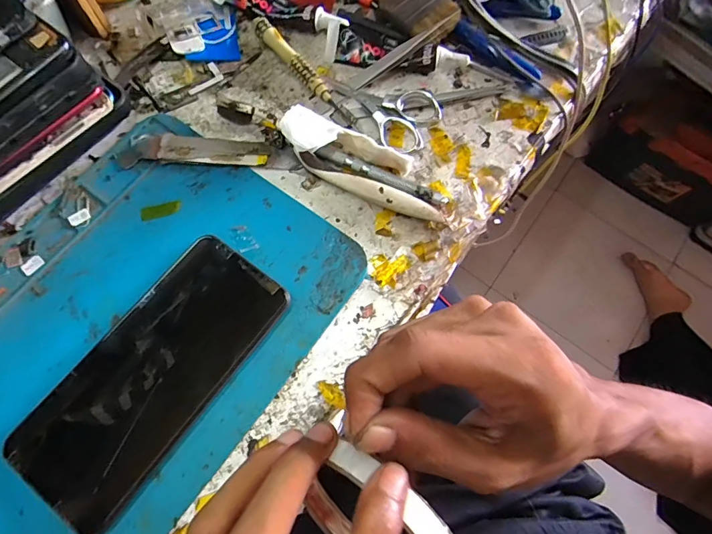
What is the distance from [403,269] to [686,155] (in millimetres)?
1135

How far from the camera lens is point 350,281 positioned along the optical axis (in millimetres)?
258

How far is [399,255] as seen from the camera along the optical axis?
26.7 cm

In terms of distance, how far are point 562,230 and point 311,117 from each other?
1.18 meters

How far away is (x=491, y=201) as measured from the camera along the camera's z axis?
0.928ft

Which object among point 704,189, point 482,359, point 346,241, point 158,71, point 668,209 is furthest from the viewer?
point 668,209

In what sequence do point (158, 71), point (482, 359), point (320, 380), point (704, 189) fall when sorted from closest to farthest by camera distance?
1. point (482, 359)
2. point (320, 380)
3. point (158, 71)
4. point (704, 189)

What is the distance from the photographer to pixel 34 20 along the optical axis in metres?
0.23

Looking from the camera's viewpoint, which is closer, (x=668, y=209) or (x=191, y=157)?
(x=191, y=157)

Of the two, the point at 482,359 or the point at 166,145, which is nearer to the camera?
the point at 482,359

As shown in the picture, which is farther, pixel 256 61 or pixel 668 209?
pixel 668 209

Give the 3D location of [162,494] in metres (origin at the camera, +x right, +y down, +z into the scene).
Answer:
(-0.104, 0.123, 0.218)

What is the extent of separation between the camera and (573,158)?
1319 millimetres

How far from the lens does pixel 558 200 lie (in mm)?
1281

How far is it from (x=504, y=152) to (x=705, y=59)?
0.85 meters

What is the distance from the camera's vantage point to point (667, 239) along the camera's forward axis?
1184mm

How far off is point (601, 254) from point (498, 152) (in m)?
1.10

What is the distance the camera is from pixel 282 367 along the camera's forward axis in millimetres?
242

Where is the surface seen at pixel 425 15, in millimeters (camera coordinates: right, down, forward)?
(54, -194, 313)

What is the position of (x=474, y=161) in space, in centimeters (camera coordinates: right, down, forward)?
(8.6, -7.7, 29.3)

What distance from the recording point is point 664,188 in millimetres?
1160

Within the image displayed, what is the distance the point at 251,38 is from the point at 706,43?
96.9 cm

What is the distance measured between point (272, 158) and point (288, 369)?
5.77 inches
